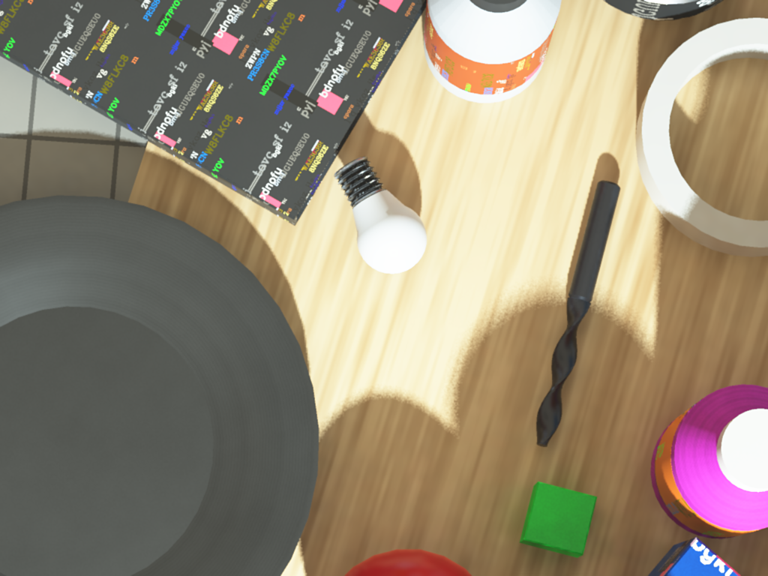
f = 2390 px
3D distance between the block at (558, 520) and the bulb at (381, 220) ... 14.3 centimetres
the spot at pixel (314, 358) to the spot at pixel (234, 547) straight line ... 8.7 centimetres
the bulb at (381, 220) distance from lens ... 99.5 centimetres
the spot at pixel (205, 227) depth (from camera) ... 102.2 centimetres
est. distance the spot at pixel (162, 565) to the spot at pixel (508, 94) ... 24.7 centimetres
